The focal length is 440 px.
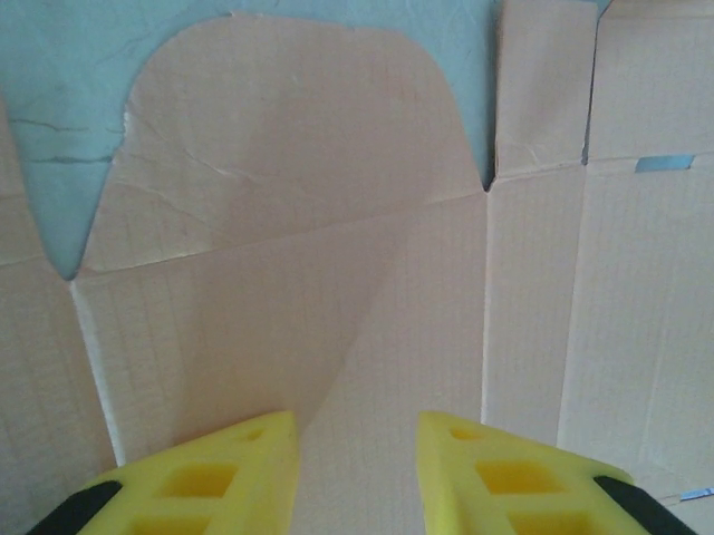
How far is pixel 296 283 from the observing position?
83 mm

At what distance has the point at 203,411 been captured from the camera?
0.268ft

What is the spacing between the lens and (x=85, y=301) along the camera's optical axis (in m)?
0.066

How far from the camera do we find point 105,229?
6.5cm

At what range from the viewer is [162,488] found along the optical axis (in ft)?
0.208

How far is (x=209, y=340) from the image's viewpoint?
3.07 inches

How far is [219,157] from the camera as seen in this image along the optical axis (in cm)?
7.2

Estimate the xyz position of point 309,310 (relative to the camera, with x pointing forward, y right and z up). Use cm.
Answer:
(8.6, -0.8, -0.8)

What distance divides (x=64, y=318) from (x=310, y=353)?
43 mm

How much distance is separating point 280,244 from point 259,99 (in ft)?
0.081

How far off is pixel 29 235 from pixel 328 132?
1.88 inches

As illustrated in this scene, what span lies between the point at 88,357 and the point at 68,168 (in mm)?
29

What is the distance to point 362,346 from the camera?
0.092 m

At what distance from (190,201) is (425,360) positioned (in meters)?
0.060

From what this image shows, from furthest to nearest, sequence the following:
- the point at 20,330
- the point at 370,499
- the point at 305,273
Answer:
the point at 370,499 > the point at 305,273 > the point at 20,330

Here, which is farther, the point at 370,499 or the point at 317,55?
the point at 370,499

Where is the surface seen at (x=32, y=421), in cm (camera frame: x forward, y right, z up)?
(6.5, -4.8, -2.3)

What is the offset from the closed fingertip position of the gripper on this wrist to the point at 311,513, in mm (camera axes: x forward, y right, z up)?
(7, -10, -21)

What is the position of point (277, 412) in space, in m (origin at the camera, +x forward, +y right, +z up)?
(0.088, -0.015, -0.029)

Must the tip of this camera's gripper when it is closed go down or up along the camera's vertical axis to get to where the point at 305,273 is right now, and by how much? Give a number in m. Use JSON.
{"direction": "up", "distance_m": 0.034}

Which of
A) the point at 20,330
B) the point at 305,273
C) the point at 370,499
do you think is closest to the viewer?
the point at 20,330

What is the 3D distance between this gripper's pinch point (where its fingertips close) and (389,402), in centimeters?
1.1

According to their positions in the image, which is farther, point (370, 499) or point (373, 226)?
point (370, 499)

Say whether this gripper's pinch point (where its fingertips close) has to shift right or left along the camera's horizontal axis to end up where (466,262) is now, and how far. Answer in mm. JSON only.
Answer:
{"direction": "right", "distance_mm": 24}

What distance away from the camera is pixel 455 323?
9.7 cm
